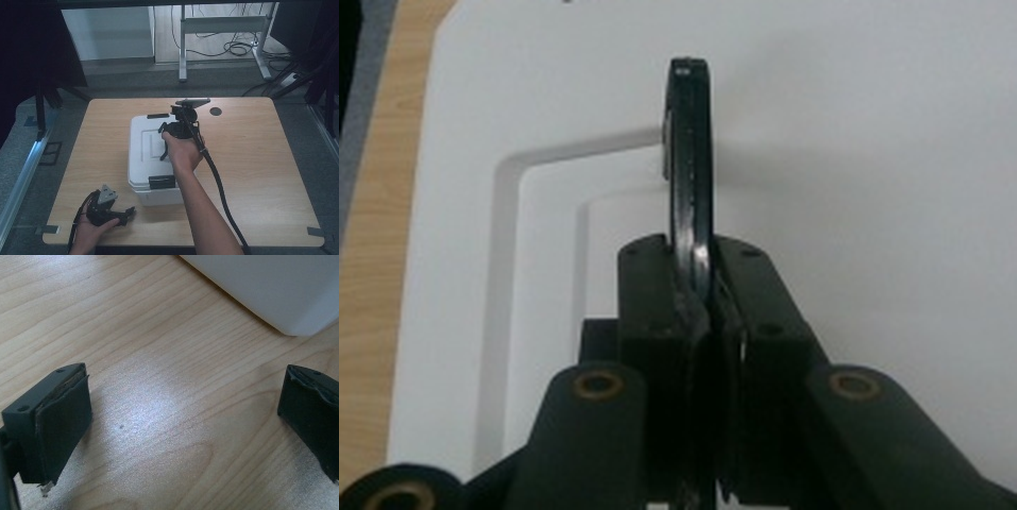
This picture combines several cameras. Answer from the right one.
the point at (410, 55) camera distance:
44.5 centimeters.
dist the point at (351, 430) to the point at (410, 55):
27.1 centimeters.
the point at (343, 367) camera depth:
39.7 centimeters.
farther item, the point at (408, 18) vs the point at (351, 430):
The point at (408, 18).
